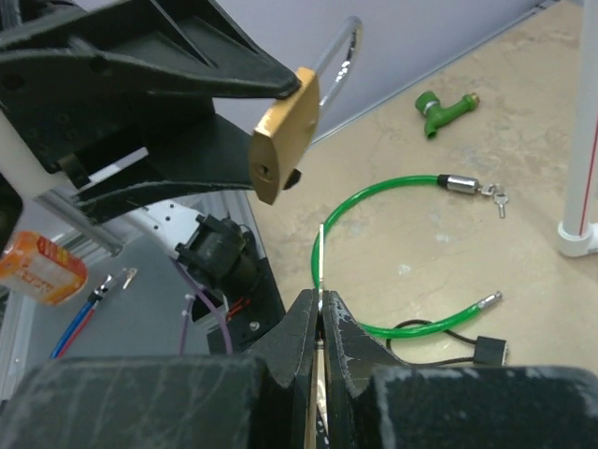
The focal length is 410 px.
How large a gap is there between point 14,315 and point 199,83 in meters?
0.933

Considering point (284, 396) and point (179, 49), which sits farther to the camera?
point (179, 49)

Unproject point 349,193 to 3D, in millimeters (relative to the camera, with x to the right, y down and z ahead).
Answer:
(87, -52, 680)

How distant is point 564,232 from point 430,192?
0.683 feet

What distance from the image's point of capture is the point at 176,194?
0.235 metres

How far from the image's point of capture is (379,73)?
0.803 m

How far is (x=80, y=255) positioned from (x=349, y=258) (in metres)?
0.620

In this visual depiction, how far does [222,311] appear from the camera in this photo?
63.3cm

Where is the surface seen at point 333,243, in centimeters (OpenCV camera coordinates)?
(5.4, 3.0, 63.3)

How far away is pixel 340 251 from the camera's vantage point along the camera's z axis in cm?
61.9

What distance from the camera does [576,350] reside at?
40.5cm

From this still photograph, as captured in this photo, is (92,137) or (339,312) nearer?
(339,312)

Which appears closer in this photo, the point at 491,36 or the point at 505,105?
the point at 505,105

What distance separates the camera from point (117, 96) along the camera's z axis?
21.2 centimetres

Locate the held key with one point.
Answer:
(321, 253)

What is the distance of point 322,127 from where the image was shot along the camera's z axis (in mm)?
846

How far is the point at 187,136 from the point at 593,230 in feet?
1.446

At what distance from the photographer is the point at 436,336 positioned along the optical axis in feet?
1.576
